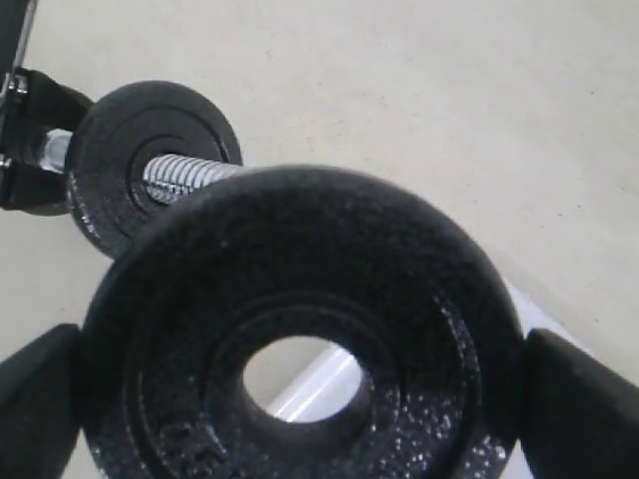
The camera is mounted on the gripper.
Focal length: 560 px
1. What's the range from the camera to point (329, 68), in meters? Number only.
0.432
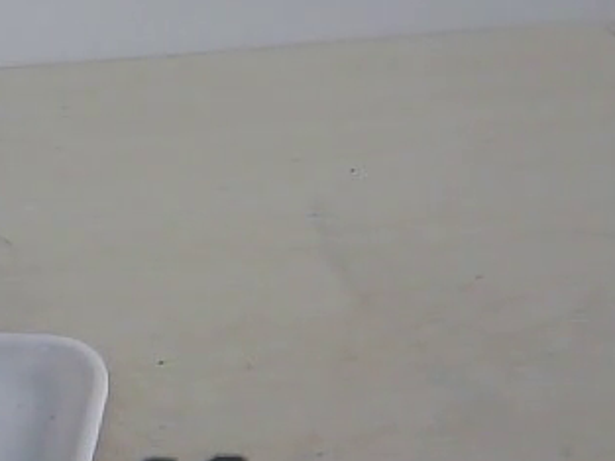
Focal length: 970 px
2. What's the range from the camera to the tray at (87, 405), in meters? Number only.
0.370
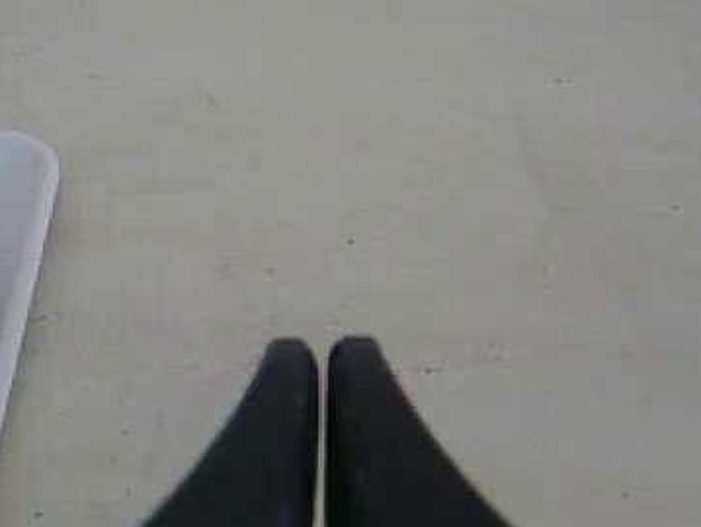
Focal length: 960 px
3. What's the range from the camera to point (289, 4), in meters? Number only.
0.562
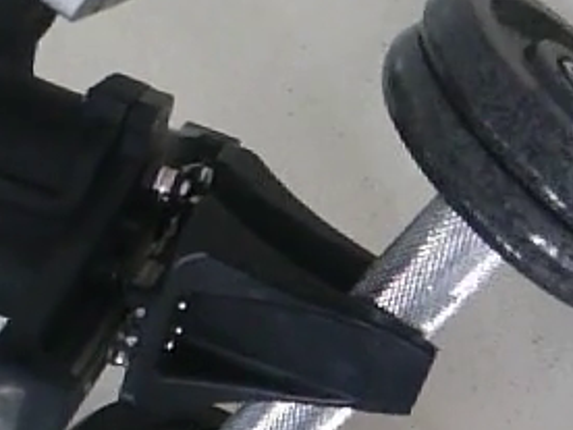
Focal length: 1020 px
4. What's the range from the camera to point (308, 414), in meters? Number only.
0.236
